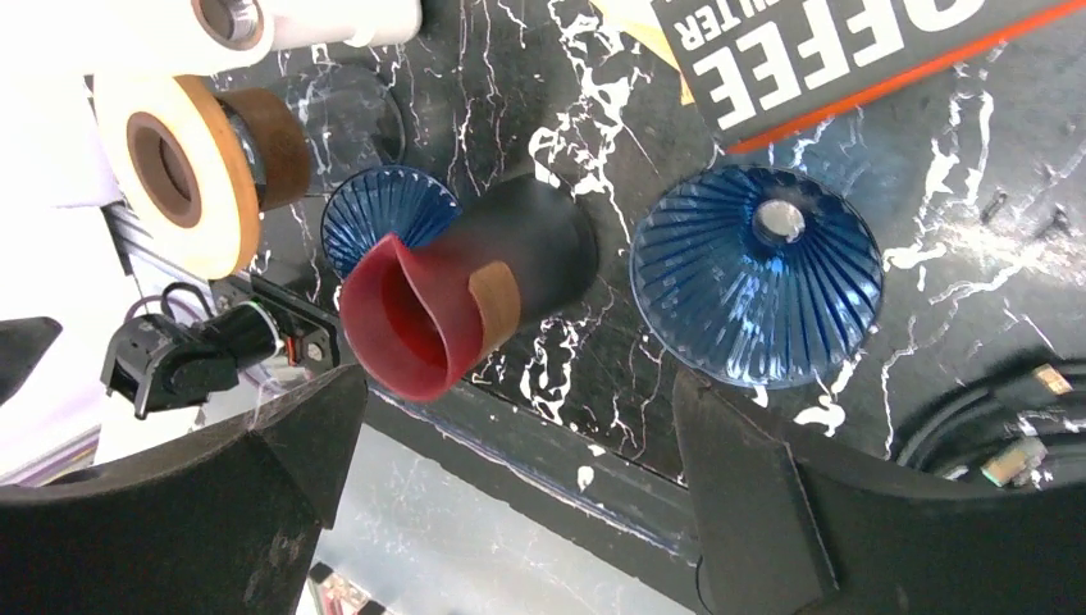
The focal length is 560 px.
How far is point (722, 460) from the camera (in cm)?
10.9
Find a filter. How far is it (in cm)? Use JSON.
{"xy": [756, 262], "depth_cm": 27.0}
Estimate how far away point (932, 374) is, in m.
0.27
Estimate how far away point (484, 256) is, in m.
0.28
